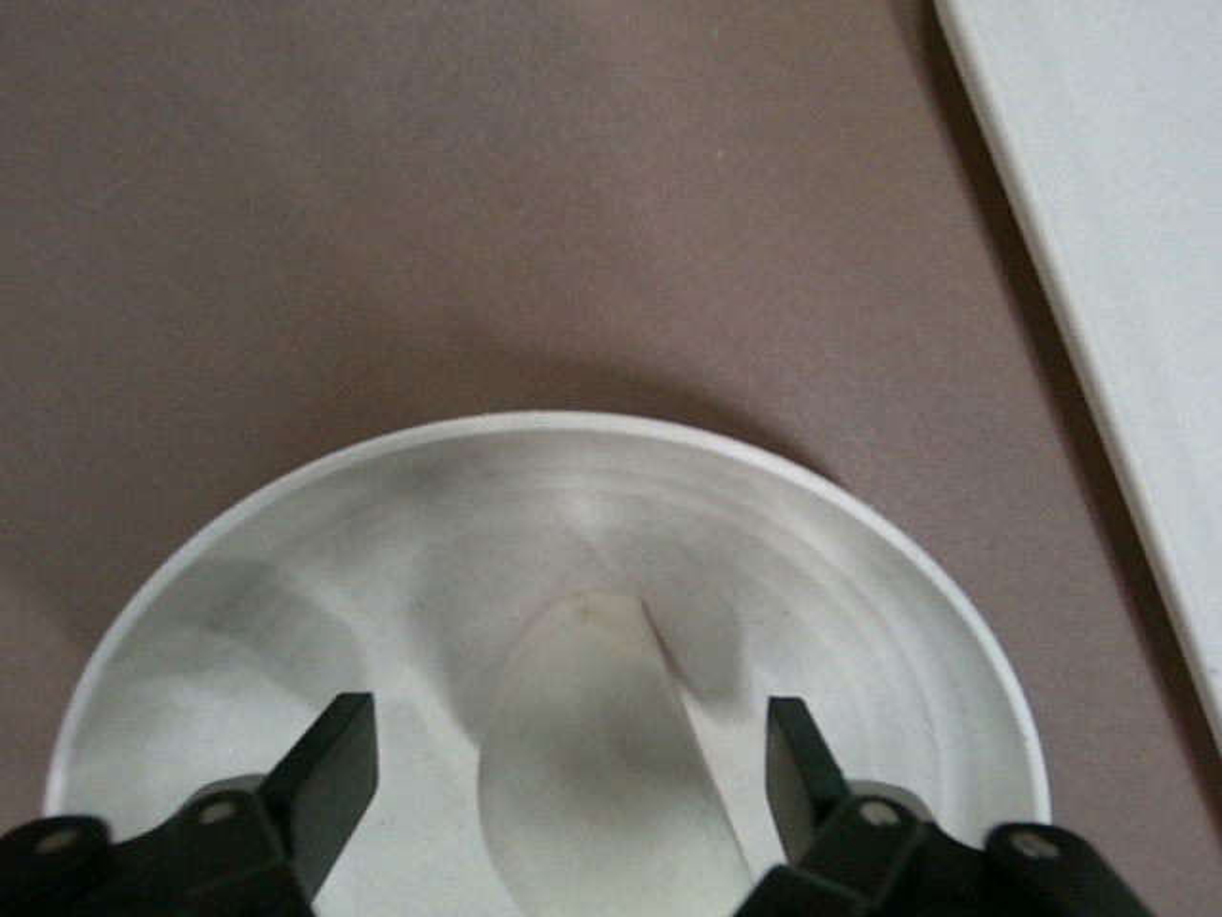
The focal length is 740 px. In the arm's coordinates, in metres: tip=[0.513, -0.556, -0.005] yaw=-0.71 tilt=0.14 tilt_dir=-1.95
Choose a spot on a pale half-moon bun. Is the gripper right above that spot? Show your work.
Pale half-moon bun: at (594, 767)
Where the gripper would land: (570, 746)
Gap right in the picture ~ 0.005 m
Gap up in the picture ~ 0.016 m (measured in the arm's xy plane; from this camera angle, the point appears below the landing spot)
Picture right, in the arm's axes = (cos(yaw), sin(yaw)) = (cos(-0.71), sin(-0.71)) = (0.758, -0.652)
Picture up, in the arm's axes = (-sin(yaw), cos(yaw)) = (0.652, 0.758)
Move = gap right * picture right + gap up * picture up = 0.005 * (0.758, -0.652) + 0.016 * (0.652, 0.758) = (0.014, 0.009) m
New position = tip + move = (0.513, -0.556) + (0.014, 0.009) = (0.527, -0.547) m
Length of the move = sqrt(0.014**2 + 0.009**2) = 0.017 m
Lined up (within 0.02 m)? 0.017 < 0.02, so yes
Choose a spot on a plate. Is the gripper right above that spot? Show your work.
Plate: at (480, 497)
Where the gripper would land: (570, 746)
Gap right in the picture ~ -0.016 m
Gap up in the picture ~ 0.059 m
Picture right, in the arm's axes = (cos(yaw), sin(yaw)) = (cos(-0.71), sin(-0.71)) = (0.758, -0.652)
Picture up, in the arm's axes = (-sin(yaw), cos(yaw)) = (0.652, 0.758)
Move = gap right * picture right + gap up * picture up = -0.016 * (0.758, -0.652) + 0.059 * (0.652, 0.758) = (0.026, 0.055) m
New position = tip + move = (0.513, -0.556) + (0.026, 0.055) = (0.539, -0.501) m
Length of the move = sqrt(0.026**2 + 0.055**2) = 0.061 m
Lined up (within 0.02 m)? 0.061 >= 0.02, so no
